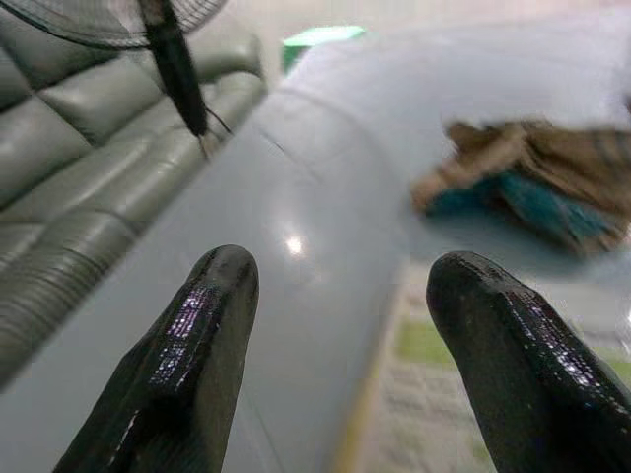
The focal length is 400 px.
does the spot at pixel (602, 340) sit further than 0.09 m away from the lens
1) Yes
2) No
1

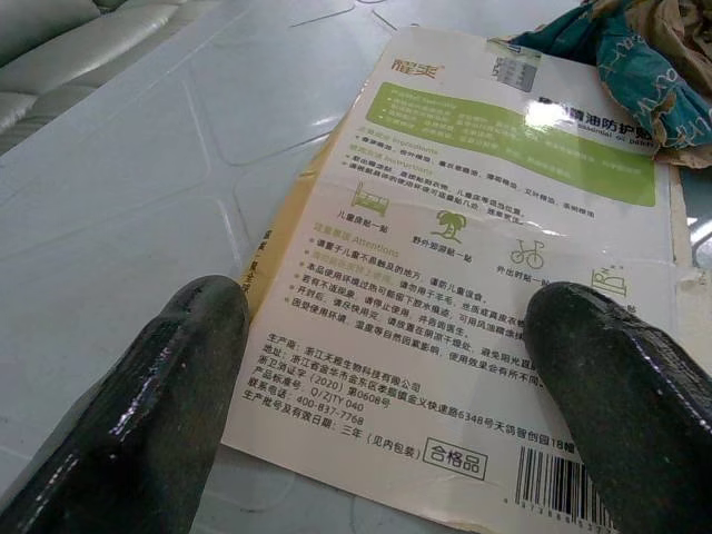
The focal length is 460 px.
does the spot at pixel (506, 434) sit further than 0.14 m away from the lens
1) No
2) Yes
1

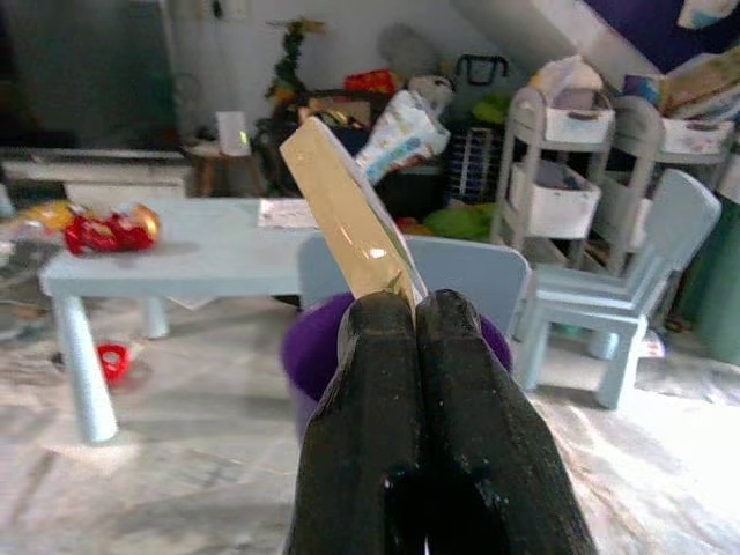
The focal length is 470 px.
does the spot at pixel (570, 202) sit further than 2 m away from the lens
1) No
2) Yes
1

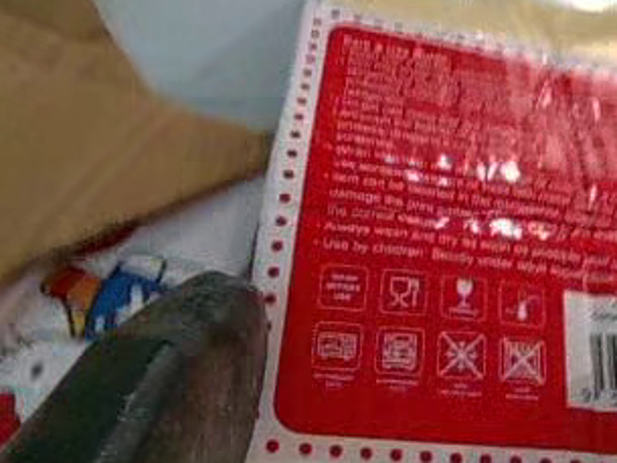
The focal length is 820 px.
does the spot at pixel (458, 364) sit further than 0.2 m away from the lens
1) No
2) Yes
1

